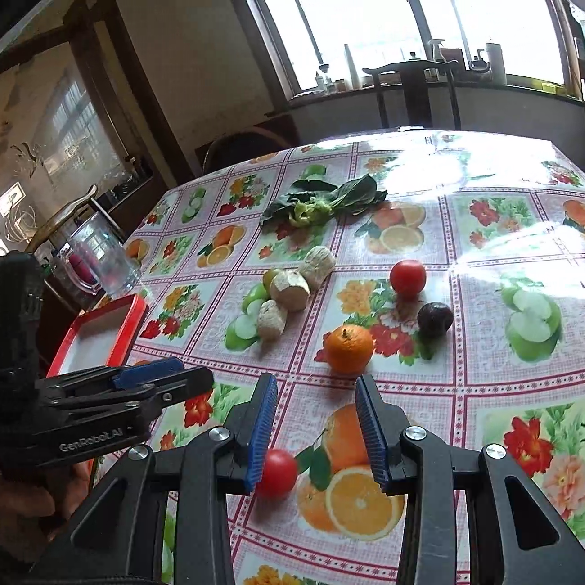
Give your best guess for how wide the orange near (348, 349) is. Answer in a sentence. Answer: To grasp the orange near (348, 349), the gripper must open about 3.5 cm.
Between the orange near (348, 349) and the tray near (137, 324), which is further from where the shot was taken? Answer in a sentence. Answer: Depth comparison of the tray near (137, 324) and the orange near (348, 349): the farther is the tray.
